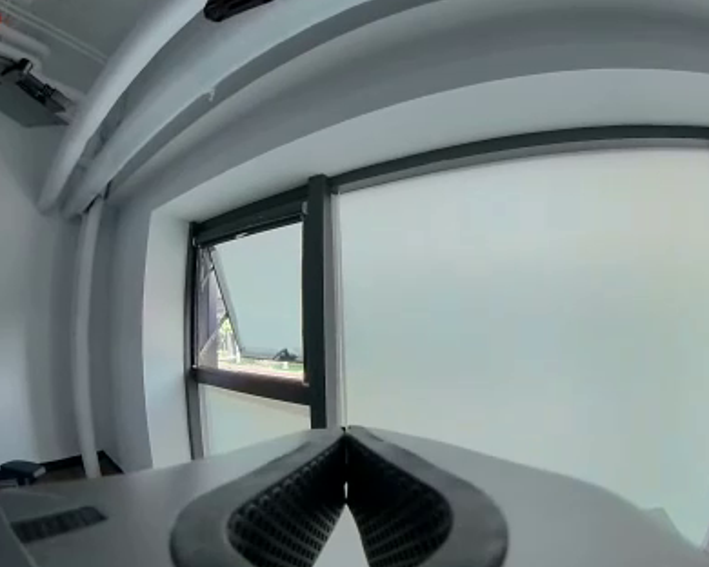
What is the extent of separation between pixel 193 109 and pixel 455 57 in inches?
38.96

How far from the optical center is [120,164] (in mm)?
995

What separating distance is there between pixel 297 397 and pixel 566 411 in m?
0.962

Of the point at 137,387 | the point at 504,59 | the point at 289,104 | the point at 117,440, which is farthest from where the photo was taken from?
the point at 117,440

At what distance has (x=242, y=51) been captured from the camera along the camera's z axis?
24.03 inches

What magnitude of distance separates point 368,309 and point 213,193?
2.787 ft

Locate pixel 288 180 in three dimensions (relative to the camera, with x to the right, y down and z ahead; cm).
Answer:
(-27.1, -42.5, 107.6)

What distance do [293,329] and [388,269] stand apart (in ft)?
2.034

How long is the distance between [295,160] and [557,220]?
91.2cm

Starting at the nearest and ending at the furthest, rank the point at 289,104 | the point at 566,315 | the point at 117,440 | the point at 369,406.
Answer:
1. the point at 566,315
2. the point at 289,104
3. the point at 369,406
4. the point at 117,440

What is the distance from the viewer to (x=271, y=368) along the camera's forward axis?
143.0 centimetres

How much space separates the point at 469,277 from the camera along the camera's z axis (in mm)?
887

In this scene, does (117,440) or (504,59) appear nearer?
(504,59)

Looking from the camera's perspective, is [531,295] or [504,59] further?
[531,295]

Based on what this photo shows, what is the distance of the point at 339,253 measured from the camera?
1.086m

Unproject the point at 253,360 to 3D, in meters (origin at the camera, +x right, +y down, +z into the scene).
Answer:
(-0.581, 0.447, 1.494)

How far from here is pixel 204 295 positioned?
1.449 m

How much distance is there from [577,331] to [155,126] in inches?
64.73

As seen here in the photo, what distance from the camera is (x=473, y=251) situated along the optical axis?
88.8cm

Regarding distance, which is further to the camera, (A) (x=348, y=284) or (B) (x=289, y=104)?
(A) (x=348, y=284)

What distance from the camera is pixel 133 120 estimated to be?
79.6 centimetres

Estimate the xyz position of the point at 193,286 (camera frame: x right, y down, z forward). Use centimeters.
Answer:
(-89.6, 1.4, 139.6)

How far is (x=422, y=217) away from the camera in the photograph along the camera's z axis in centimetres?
97.3
